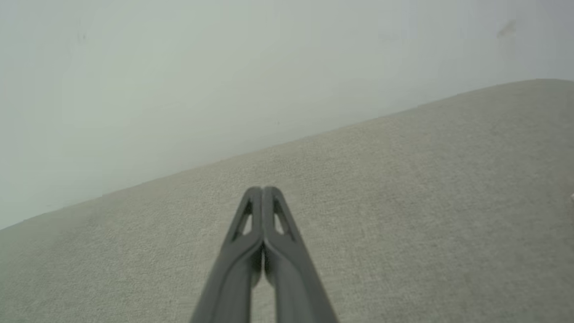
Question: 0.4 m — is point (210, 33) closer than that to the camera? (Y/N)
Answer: N

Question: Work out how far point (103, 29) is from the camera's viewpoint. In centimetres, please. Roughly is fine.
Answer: about 56 cm

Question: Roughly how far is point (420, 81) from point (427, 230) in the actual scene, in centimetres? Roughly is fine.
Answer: about 44 cm

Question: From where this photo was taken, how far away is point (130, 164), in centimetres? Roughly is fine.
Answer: about 69 cm

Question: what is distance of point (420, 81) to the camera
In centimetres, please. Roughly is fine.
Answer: about 60 cm

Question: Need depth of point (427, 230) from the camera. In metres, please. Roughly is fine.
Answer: about 0.24 m

